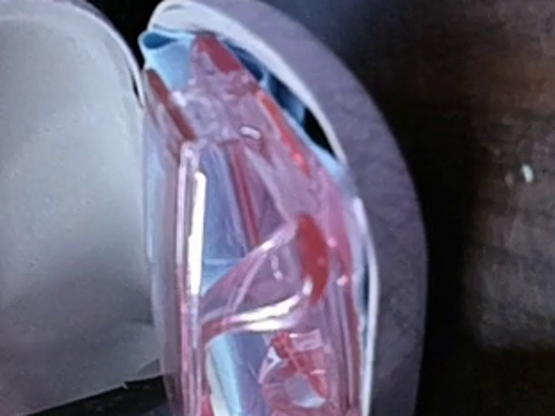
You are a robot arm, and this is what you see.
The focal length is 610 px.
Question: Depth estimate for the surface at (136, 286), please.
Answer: 0.16 metres

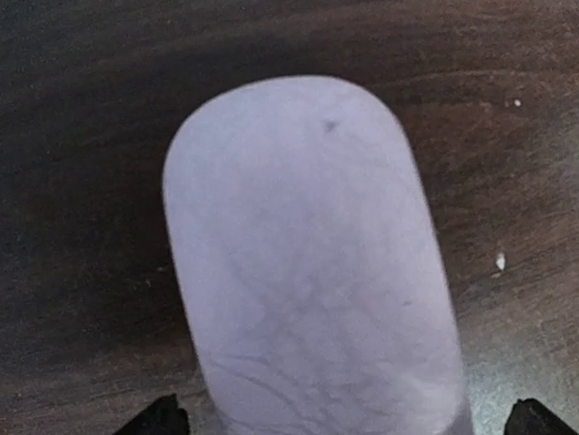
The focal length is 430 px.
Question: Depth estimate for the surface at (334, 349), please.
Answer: 0.08 metres

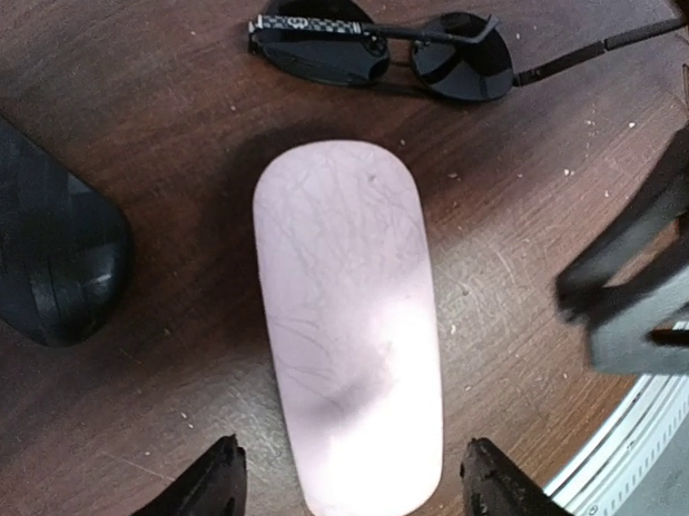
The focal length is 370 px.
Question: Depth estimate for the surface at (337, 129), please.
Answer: 0.16 metres

